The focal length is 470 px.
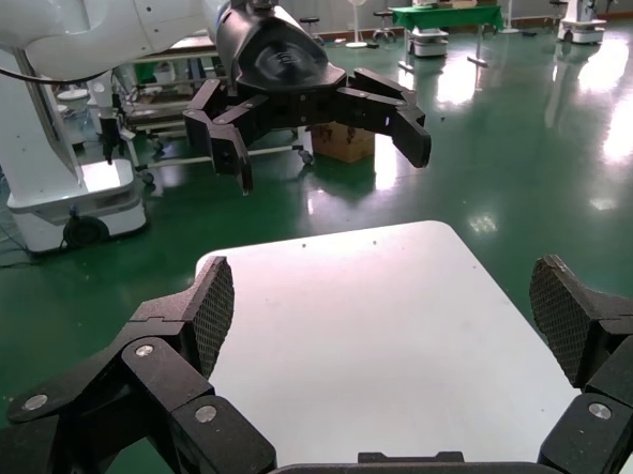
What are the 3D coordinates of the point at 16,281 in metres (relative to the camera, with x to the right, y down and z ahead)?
(-1.485, 0.225, 2.409)

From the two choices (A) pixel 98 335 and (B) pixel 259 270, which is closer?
(B) pixel 259 270

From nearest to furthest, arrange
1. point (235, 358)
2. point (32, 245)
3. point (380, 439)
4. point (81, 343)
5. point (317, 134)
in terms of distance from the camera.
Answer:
point (380, 439), point (235, 358), point (81, 343), point (32, 245), point (317, 134)

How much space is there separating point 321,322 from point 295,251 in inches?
9.23

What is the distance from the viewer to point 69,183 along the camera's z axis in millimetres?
2416

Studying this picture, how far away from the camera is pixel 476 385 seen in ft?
2.249

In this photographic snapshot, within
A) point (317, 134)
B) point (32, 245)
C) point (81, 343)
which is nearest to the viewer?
point (81, 343)

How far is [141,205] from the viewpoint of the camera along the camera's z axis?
2699 millimetres

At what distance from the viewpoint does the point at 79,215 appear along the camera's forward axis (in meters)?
2.564

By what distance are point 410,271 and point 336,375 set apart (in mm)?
301

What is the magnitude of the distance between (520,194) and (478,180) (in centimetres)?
30.2

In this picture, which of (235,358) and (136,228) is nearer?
(235,358)

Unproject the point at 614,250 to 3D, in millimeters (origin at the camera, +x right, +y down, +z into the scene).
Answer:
(1502, 70, 2244)

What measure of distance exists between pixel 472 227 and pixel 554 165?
1.078 meters

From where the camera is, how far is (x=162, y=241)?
2.640 meters

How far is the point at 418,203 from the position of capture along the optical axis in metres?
2.784

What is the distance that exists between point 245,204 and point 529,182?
182.2cm

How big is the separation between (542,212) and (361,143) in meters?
1.322

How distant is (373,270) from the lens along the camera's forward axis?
947 millimetres

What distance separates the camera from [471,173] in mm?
3098

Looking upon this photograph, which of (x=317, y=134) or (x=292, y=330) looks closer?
(x=292, y=330)

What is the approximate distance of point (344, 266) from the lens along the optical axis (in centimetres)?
96.3

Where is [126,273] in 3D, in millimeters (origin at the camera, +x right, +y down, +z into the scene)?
(-942, 183, 2396)
